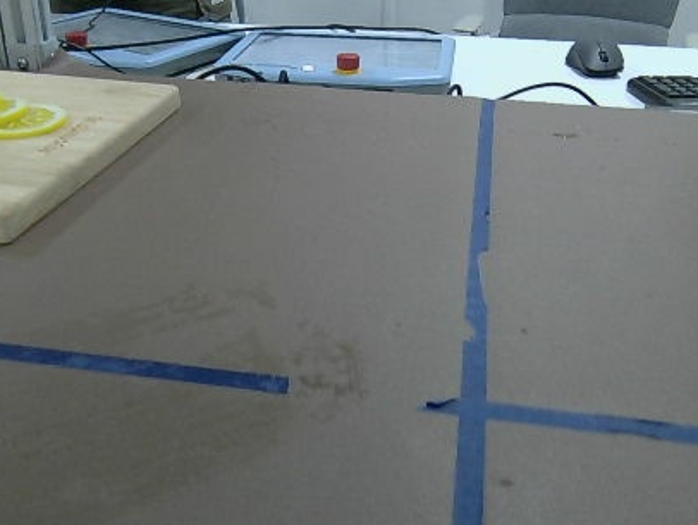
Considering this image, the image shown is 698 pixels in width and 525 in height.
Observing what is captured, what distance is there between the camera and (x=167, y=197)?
0.462m

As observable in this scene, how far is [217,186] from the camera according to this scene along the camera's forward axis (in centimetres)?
47.6

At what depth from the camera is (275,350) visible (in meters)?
0.330

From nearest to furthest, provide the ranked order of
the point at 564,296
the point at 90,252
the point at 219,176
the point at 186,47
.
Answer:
the point at 564,296 → the point at 90,252 → the point at 219,176 → the point at 186,47

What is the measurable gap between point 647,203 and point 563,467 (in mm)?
245

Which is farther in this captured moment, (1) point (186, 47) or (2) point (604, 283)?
(1) point (186, 47)

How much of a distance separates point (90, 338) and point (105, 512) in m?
0.102

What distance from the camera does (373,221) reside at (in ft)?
1.451

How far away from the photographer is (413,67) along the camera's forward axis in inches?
39.26

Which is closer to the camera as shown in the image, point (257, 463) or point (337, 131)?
point (257, 463)

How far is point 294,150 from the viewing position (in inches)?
20.94

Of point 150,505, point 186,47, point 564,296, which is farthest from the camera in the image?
point 186,47

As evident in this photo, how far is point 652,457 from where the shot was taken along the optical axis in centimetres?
28.0

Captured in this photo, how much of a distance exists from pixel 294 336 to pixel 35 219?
176 millimetres

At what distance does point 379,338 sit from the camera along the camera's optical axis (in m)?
0.341

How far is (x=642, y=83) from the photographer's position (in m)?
1.010

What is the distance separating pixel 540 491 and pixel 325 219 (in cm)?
21.9

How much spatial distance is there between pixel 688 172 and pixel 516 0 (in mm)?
1664

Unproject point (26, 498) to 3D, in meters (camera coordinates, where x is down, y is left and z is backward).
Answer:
(0.076, 0.104, -0.254)

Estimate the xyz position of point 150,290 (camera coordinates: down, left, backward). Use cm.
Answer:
(1.3, 9.3, -37.0)

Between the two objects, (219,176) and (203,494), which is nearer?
(203,494)

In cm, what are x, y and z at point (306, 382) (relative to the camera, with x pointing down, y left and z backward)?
(4.7, 1.7, -31.2)

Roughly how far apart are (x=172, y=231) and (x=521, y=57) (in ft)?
2.852
